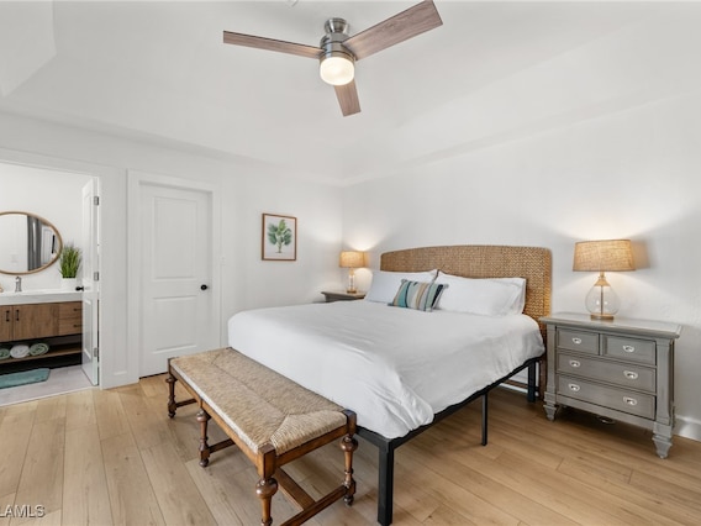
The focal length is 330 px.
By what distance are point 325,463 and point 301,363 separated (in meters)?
0.64

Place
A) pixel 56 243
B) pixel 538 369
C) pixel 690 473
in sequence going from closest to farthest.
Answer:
pixel 690 473 < pixel 538 369 < pixel 56 243

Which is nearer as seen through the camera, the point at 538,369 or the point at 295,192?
the point at 538,369

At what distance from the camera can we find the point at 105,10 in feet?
6.80

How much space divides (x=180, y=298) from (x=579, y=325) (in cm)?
380

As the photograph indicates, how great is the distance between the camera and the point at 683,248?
2.36 meters

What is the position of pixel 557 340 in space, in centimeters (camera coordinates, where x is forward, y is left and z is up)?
(253, -159, -59)

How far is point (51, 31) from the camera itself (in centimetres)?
229

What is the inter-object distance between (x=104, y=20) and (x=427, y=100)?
2.51 m

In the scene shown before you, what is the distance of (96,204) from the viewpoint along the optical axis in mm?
3222

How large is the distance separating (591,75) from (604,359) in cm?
207

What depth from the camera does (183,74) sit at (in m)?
2.77

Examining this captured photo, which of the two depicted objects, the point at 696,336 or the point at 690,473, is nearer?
the point at 690,473

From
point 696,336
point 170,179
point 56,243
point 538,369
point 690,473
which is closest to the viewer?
point 690,473

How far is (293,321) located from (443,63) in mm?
2275

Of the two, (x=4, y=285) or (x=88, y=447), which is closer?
(x=88, y=447)

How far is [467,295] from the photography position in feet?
10.1

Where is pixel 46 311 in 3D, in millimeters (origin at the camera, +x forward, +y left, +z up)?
(3783, 3421, -549)

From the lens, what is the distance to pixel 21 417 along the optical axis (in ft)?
8.43

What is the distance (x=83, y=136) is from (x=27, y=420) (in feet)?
7.83

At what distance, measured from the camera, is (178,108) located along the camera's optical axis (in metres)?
3.20

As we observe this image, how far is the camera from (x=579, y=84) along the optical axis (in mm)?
2523

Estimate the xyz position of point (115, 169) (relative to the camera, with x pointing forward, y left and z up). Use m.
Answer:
(3.22, 2.25, 0.89)
